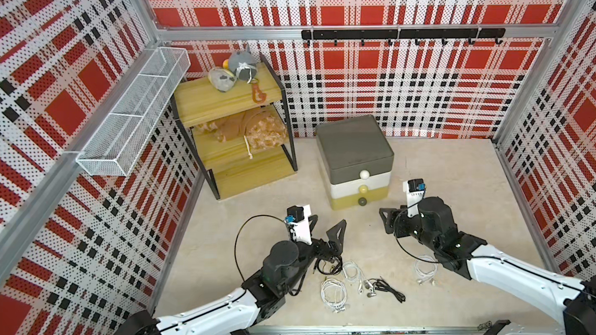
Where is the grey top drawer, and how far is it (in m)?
(353, 147), 0.924 m
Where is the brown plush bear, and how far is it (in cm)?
(263, 129), 90.0 cm
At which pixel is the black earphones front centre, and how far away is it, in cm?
(379, 285), 86.6 cm
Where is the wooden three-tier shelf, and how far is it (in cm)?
(234, 133), 91.7 cm
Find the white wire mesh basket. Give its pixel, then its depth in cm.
(114, 149), 69.8 cm
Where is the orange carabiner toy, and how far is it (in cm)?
(259, 97), 86.8 cm
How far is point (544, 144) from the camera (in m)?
1.01
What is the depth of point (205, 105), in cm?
85.6
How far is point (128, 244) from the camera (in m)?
0.81
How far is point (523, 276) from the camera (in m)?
0.51
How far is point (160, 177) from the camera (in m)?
0.95
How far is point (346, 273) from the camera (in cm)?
88.1
